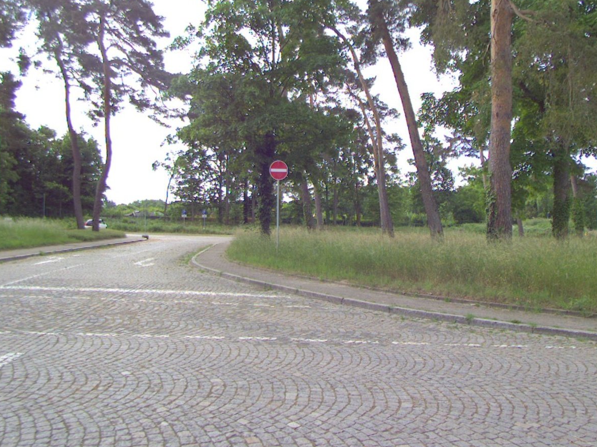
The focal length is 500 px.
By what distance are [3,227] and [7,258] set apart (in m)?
6.47

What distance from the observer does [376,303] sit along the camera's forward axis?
9794 mm

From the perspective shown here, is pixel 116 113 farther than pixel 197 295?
Yes

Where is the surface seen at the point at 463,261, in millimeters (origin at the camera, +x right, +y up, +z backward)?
(3691, -816, -11320)

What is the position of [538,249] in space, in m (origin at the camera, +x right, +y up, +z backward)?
(4.84, -0.50, -10.27)

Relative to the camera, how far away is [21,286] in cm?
1026

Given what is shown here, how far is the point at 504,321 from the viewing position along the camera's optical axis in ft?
27.5

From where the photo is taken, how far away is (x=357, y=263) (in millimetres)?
12553

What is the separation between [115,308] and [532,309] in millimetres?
7496

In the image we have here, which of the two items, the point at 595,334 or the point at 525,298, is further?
the point at 525,298

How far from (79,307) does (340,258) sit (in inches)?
277

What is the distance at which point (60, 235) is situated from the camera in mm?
27199

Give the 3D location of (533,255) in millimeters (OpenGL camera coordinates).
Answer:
(4691, -618, -10118)

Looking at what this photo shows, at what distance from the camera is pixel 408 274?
11623 mm

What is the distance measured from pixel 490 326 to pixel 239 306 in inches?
169

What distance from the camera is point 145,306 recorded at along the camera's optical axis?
865 centimetres

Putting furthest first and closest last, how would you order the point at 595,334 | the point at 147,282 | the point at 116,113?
the point at 116,113 > the point at 147,282 > the point at 595,334

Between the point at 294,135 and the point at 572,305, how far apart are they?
1343 centimetres

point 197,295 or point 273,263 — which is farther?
point 273,263

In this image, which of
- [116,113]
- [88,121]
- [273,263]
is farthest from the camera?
[116,113]

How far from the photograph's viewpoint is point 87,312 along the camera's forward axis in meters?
7.86

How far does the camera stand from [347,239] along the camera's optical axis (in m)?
13.5

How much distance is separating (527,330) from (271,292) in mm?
5292
